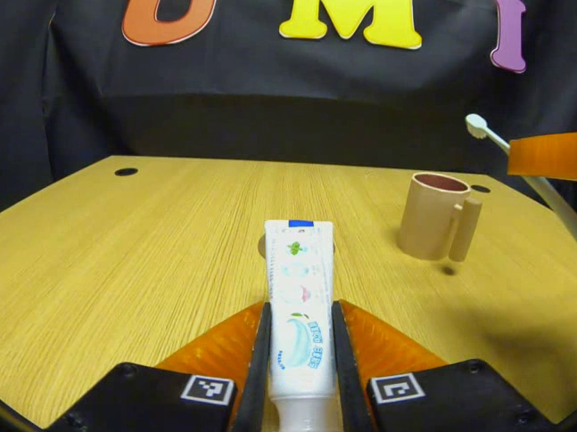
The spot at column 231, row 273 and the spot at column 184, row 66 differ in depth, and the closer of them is the spot at column 231, row 273.
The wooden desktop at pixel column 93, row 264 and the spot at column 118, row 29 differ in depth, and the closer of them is the wooden desktop at pixel column 93, row 264.
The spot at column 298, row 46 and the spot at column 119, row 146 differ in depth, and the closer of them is the spot at column 298, row 46.
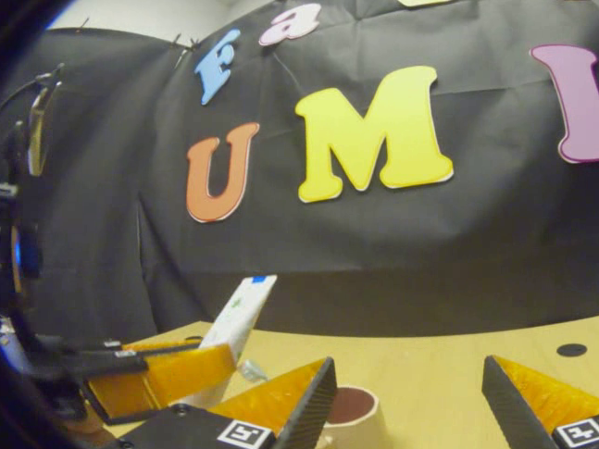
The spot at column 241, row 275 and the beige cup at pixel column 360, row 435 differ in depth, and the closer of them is the beige cup at pixel column 360, row 435.
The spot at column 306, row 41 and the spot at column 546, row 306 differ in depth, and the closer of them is the spot at column 546, row 306.
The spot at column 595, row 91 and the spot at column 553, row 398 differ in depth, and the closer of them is the spot at column 553, row 398.
